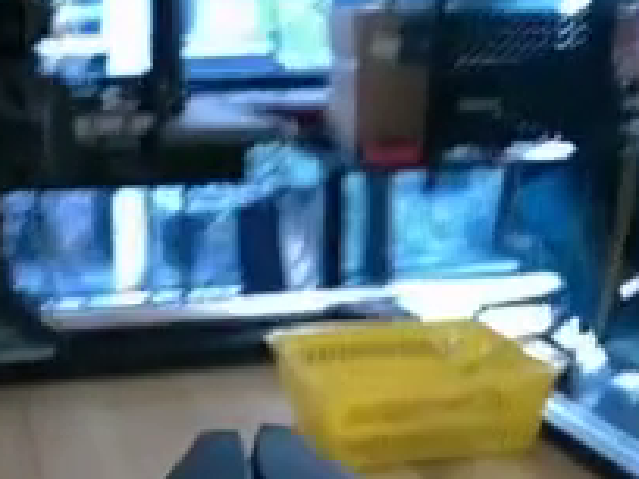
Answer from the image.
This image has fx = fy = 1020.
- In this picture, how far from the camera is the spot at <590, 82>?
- About 261.8 centimeters
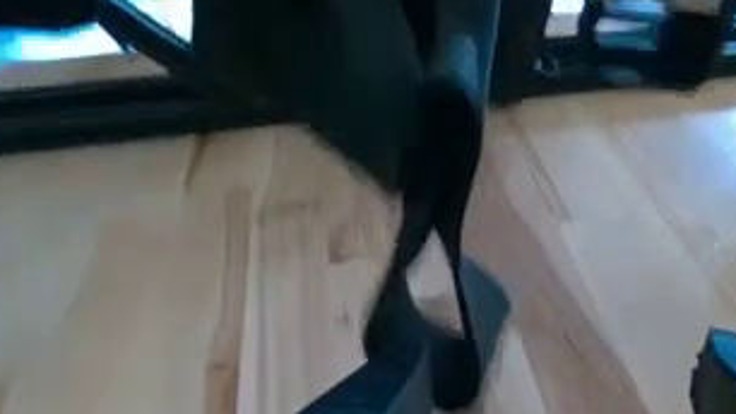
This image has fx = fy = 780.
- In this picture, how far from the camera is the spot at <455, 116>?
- About 11.0 centimeters
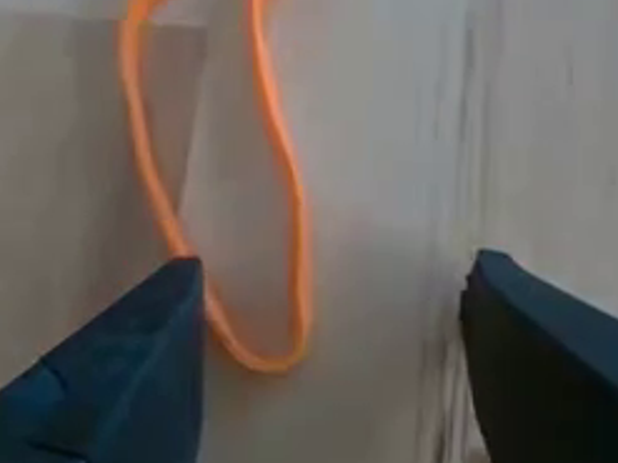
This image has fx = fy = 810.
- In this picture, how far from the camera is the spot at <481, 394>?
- About 10.0 centimeters
